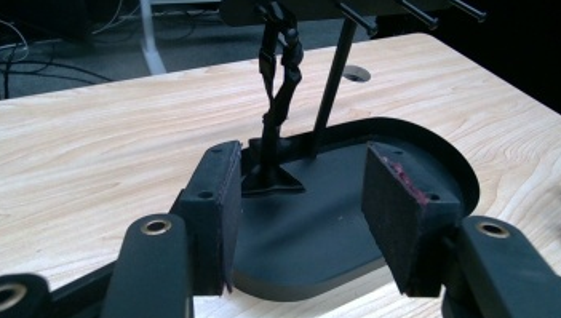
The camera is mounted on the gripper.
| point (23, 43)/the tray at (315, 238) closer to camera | the tray at (315, 238) |
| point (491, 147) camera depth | 0.458 metres |
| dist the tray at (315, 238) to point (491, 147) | 0.292 metres |
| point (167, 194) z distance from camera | 0.336 metres |
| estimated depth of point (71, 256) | 0.279 metres |
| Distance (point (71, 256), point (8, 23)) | 1.689 metres |
